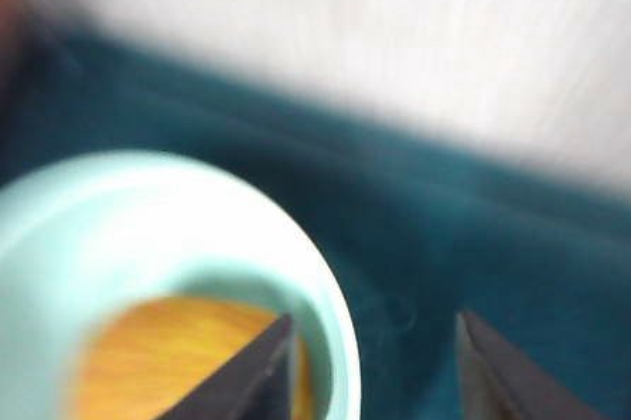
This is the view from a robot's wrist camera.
- How far sideways, vertically and forward or back is the round orange-brown fruit from the tool tip (inches)?
- 2.5 inches to the left, 1.5 inches down and 1.7 inches forward.
- My fingers vs the bowl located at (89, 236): how far apart, left to right (inches)?
- 3.4 inches to the left.
- Please estimate how far the bowl lies ahead of the gripper tips along its pointing axis. Answer in inches.
- 2.7 inches.
